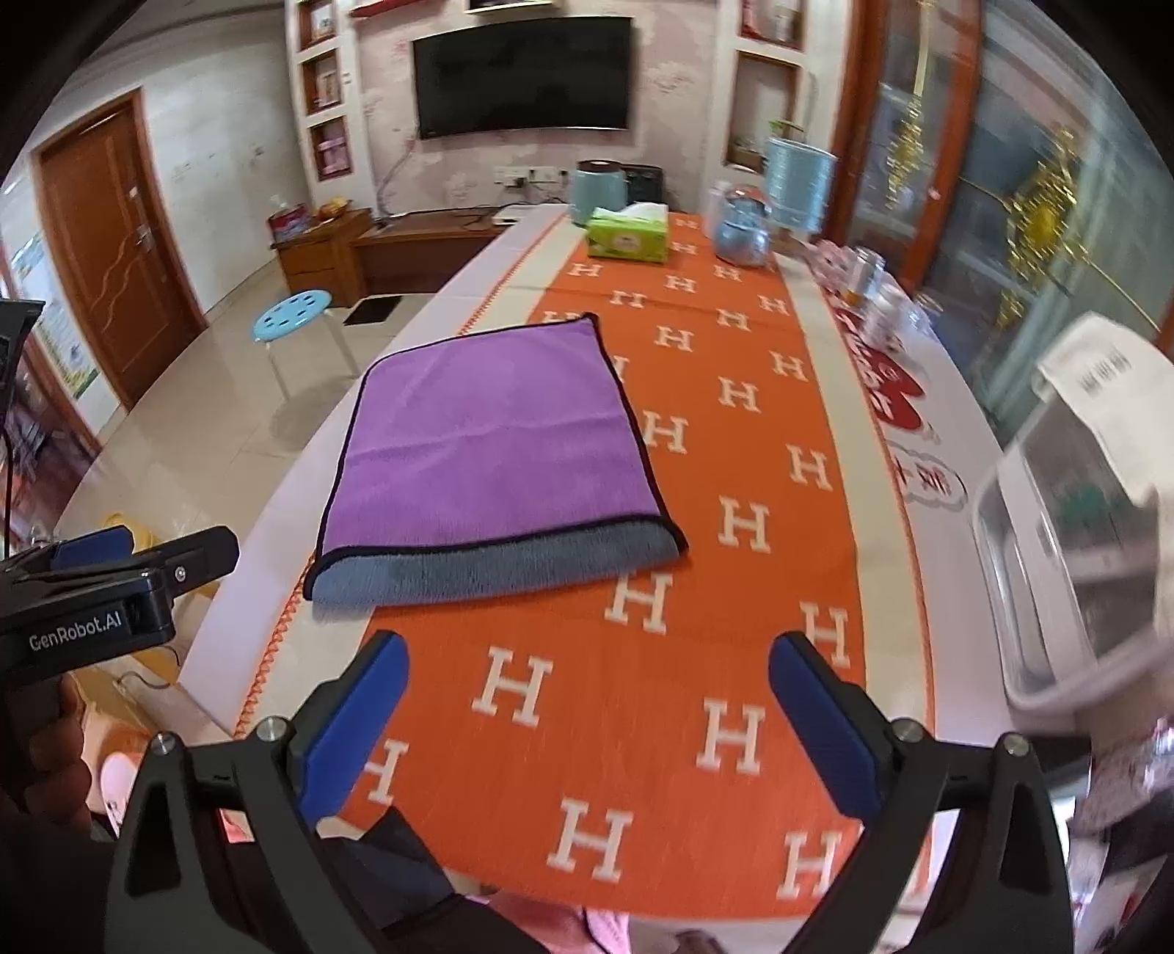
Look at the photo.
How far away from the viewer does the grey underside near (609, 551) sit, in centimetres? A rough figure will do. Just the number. 33
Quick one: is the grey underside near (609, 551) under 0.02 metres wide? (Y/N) N
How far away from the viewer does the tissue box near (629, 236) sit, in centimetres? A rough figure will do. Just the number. 64
